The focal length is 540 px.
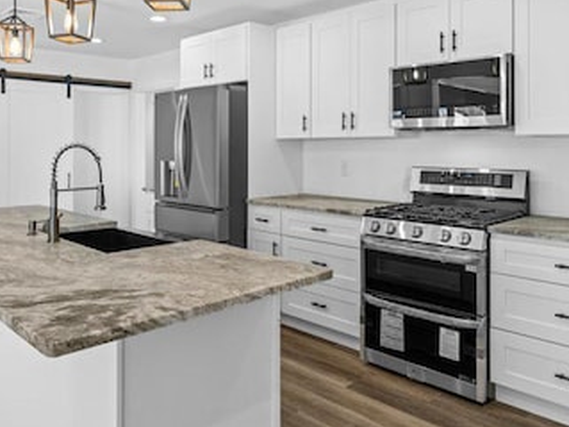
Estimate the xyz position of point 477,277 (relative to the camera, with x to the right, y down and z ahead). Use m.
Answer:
(1.01, 0.33, 2.87)

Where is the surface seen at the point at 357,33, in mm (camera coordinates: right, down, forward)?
(520, -1288, 3728)

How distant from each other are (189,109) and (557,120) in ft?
8.74

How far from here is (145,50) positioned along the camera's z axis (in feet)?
19.3

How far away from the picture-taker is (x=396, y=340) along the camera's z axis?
3.24 m

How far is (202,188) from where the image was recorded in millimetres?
4254

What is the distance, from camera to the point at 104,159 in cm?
635

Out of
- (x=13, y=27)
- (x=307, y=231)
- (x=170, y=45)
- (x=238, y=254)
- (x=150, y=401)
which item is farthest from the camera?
(x=170, y=45)

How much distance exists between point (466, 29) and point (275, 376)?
2.34m

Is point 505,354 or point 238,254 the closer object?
point 238,254

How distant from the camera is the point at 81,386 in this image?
171 centimetres

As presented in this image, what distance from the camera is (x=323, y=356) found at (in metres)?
3.58

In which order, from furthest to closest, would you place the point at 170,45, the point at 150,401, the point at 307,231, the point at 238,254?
the point at 170,45 → the point at 307,231 → the point at 238,254 → the point at 150,401

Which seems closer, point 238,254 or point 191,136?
point 238,254

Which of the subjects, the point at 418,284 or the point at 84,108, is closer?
the point at 418,284

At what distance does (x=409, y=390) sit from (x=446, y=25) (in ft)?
7.08

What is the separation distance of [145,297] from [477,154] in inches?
106

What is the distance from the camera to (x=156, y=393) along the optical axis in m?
1.63

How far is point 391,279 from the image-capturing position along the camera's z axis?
3233 mm

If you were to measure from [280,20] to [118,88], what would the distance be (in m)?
2.75

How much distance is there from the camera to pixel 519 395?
115 inches

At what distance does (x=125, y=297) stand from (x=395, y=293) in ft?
6.78

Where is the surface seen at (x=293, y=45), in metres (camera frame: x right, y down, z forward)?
(0.07, -1.34, 4.17)
